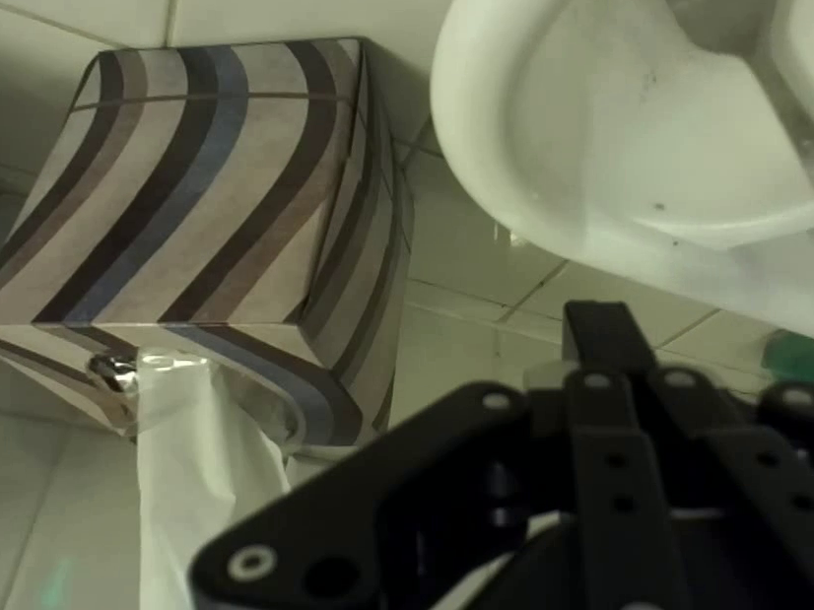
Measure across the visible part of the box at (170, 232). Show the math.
True span ≈ 15.3 cm
Edges: (15, 223), (409, 246)
Apparent span = sqrt((409 - 15)^2 + (246 - 223)^2) = 395 px
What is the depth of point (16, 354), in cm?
23.9
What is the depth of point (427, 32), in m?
0.28
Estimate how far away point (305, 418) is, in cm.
27.1
